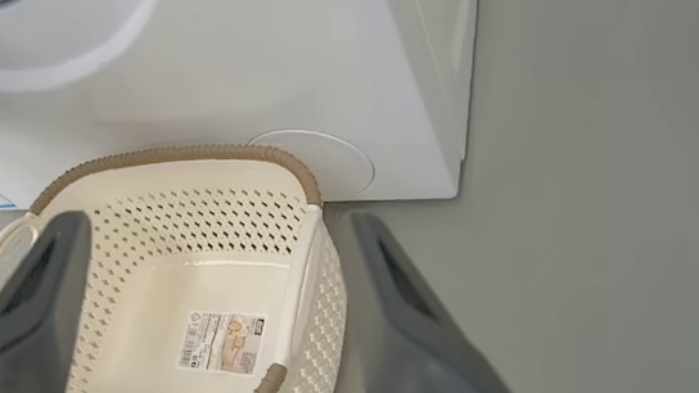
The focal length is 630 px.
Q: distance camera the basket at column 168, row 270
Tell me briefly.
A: Depth: 0.652 m.
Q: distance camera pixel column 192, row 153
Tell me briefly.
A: Depth: 0.537 m.
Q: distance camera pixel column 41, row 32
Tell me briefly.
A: Depth: 0.473 m.
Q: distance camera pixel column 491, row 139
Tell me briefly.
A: Depth: 0.629 m.
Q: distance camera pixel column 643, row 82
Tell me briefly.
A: Depth: 0.619 m.
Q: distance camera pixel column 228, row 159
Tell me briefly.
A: Depth: 0.520 m.
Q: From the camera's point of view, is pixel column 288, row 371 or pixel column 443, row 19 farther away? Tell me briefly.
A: Pixel column 443, row 19, by depth.
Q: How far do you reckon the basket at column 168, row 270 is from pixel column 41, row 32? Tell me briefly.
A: About 0.286 m apart.
